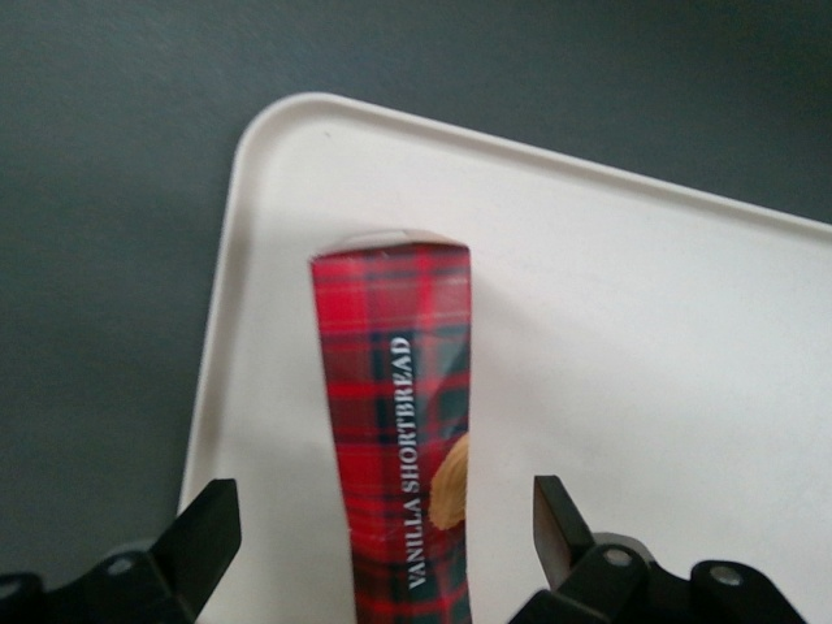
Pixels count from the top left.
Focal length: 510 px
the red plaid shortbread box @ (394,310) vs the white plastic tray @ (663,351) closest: The red plaid shortbread box
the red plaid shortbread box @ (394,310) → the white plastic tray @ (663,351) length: 17.2 cm
